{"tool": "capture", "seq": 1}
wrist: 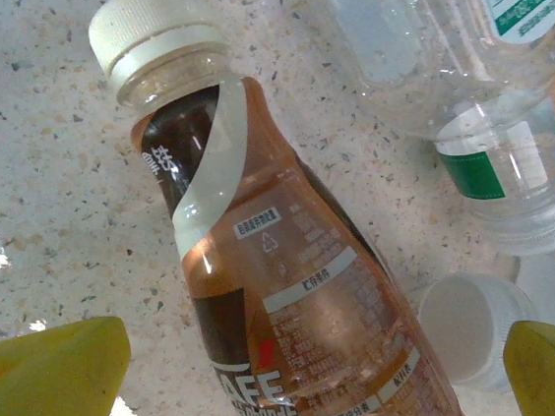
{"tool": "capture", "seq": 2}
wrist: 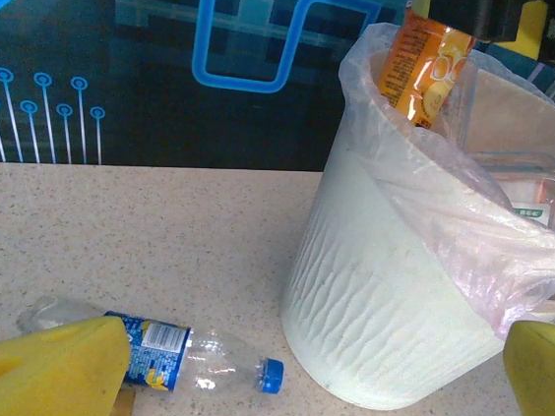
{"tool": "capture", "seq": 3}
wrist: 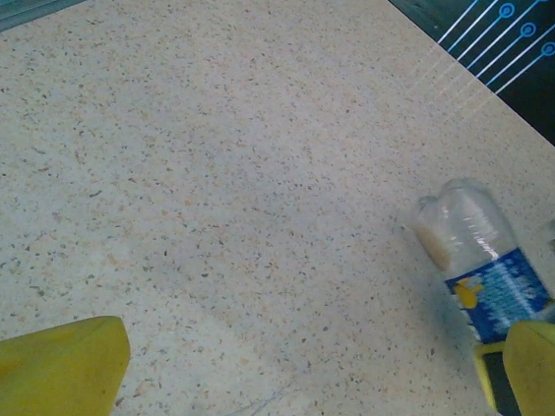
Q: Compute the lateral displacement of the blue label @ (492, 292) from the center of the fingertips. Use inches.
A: Around 4.6 inches to the right.
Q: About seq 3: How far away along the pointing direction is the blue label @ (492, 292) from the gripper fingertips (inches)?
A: I'd say 5.1 inches.
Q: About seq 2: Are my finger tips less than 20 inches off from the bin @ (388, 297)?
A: yes
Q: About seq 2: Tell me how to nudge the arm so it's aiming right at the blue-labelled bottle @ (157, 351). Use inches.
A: About 5.3 inches to the left and 7.6 inches down.
